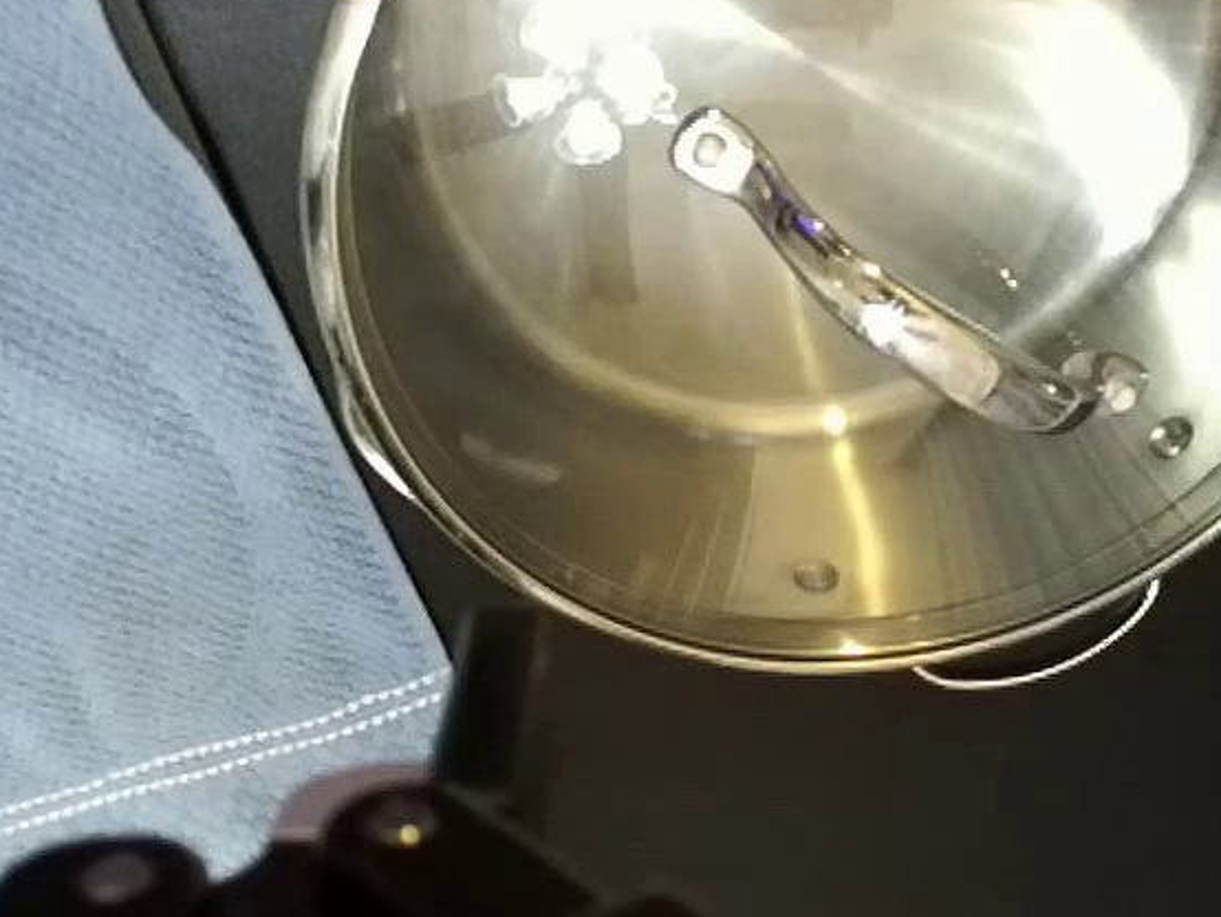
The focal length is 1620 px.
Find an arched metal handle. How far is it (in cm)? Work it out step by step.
Location: (990, 378)
Edges: (671, 152), (1091, 412)
Size in the image = √((1091 - 671)² + (412 - 152)²) = 494 px
Physical size ≈ 9.7 cm
Distance from the camera = focal length · physical size / size in the image = 1620 · 9.7 / 494 = 31.8 cm
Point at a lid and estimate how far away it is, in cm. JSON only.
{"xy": [902, 65], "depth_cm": 44.4}
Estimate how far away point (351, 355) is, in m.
0.347
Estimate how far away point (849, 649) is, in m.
0.417
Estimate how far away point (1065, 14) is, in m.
0.438
